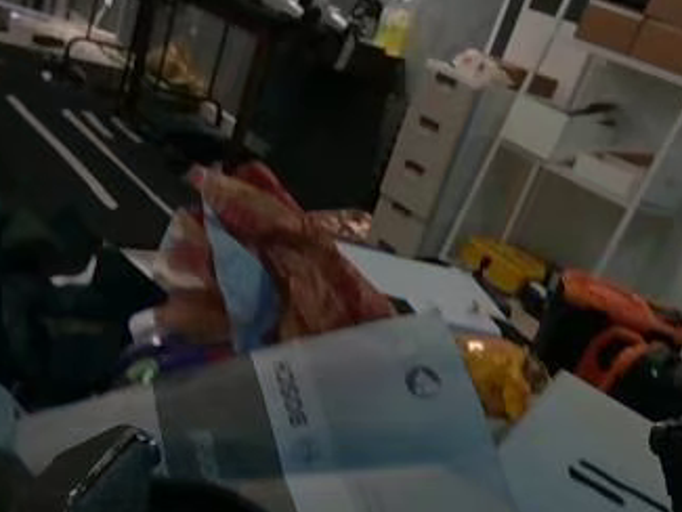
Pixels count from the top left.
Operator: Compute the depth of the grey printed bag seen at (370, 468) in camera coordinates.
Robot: Approximately 28.7 centimetres.
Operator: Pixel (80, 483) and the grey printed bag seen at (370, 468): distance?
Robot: Approximately 20.9 centimetres.
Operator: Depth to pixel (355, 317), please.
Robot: Approximately 37.6 centimetres.
